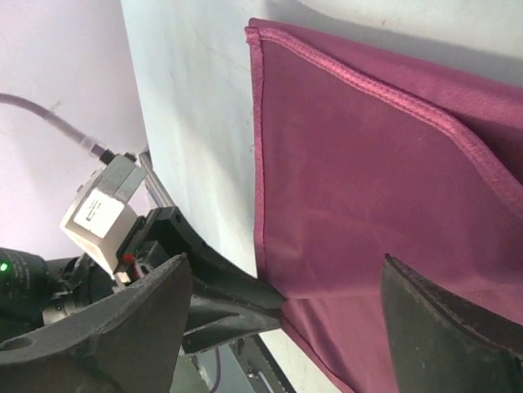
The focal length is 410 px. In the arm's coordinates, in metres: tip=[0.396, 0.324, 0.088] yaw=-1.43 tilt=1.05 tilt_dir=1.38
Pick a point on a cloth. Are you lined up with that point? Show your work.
Cloth: at (432, 166)
Going straight down, the gripper lands at: (419, 206)
Offset right in the image ≈ 0.002 m
Offset up in the image ≈ 0.021 m
Image right, in the arm's axes = (cos(yaw), sin(yaw)) = (cos(-1.43), sin(-1.43)) = (0.140, -0.990)
Image up, in the arm's axes = (-sin(yaw), cos(yaw)) = (0.990, 0.140)
Move = offset right × image right + offset up × image up = 0.002 × (0.140, -0.990) + 0.021 × (0.990, 0.140) = (0.021, 0.001) m
Goal = tip + move = (0.396, 0.324) + (0.021, 0.001) = (0.417, 0.325) m
Distance to move = √(0.021² + 0.001²) = 0.021 m
Lined up (within 0.02 m)? 0.021 ≥ 0.02, so no
